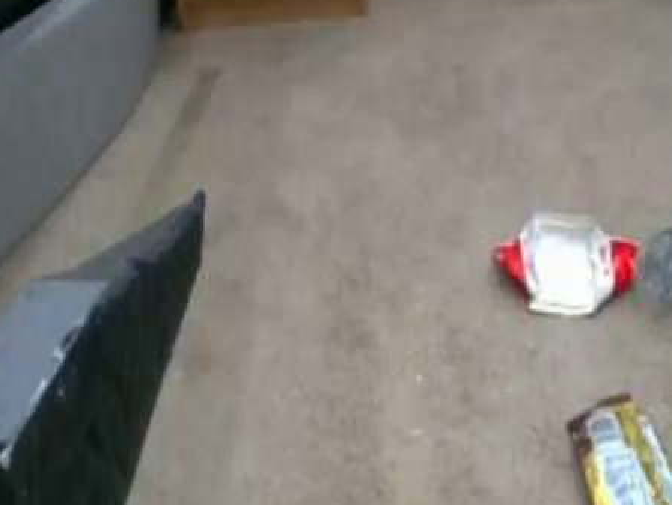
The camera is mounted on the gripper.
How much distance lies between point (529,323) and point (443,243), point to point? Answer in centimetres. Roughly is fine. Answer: 16
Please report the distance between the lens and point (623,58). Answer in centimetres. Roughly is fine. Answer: 126
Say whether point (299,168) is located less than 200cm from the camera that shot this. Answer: yes
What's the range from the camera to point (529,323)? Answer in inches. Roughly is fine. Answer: 30
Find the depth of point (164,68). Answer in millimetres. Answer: 1440
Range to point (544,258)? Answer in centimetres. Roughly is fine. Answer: 79
